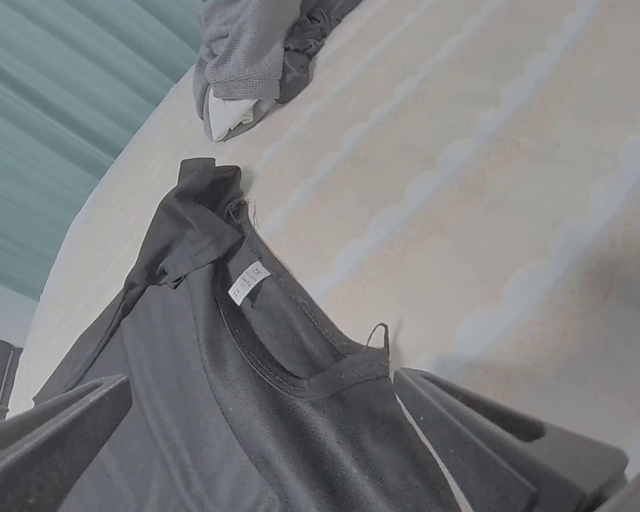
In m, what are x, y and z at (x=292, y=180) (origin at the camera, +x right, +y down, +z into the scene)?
(-0.021, -0.061, 0.233)

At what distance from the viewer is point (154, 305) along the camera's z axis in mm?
268

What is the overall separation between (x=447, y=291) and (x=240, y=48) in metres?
0.295

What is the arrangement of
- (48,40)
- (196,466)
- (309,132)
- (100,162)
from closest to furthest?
1. (196,466)
2. (309,132)
3. (48,40)
4. (100,162)

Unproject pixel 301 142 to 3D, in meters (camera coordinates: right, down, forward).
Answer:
(-0.014, -0.100, 0.249)

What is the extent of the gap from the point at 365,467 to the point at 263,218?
0.183m

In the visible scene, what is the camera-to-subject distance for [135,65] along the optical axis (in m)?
1.070

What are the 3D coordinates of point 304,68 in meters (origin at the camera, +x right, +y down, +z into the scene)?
(-0.010, -0.207, 0.288)

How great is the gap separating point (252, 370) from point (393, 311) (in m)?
0.089

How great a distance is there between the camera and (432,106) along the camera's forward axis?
182 mm

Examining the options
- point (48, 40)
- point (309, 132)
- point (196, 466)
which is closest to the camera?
point (196, 466)

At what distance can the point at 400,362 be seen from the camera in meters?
0.133

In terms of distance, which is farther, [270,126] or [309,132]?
[270,126]

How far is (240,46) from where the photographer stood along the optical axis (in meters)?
0.256

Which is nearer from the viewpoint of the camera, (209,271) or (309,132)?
(209,271)

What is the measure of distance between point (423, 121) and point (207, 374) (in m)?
0.213

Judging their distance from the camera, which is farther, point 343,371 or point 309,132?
point 309,132

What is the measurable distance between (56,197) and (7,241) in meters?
0.667

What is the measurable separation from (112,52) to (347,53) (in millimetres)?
1447

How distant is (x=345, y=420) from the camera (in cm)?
12.8

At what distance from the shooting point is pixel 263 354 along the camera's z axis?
0.168 metres

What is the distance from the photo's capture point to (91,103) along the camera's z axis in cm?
109.0

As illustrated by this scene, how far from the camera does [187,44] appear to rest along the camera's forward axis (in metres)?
1.110
